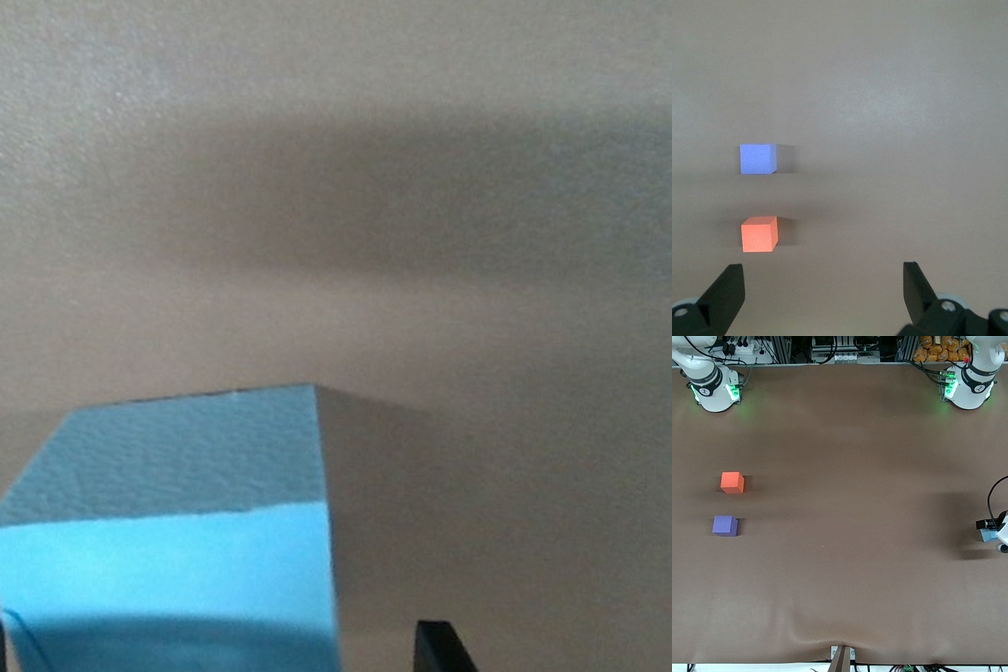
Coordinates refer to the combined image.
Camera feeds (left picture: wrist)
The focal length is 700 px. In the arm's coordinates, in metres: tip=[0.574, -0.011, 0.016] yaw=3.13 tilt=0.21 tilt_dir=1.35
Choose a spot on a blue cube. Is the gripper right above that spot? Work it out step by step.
Blue cube: at (179, 596)
Going straight down, the gripper lands at: (211, 661)
Error right in the picture ≈ 0.001 m
Error up in the picture ≈ 0.044 m
Picture right, in the arm's axes = (cos(yaw), sin(yaw)) = (cos(3.13), sin(3.13)) = (-1.000, 0.012)
Picture up, in the arm's axes = (-sin(yaw), cos(yaw)) = (-0.012, -1.000)
Move = error right * picture right + error up * picture up = 0.001 * (-1.000, 0.012) + 0.044 * (-0.012, -1.000) = (-0.002, -0.044) m
Goal = tip + move = (0.574, -0.011) + (-0.002, -0.044) = (0.572, -0.055) m
Distance to move = sqrt((-0.002)^2 + (-0.044)^2) = 0.044 m
Lined up (within 0.02 m)? 0.044 >= 0.02, so no
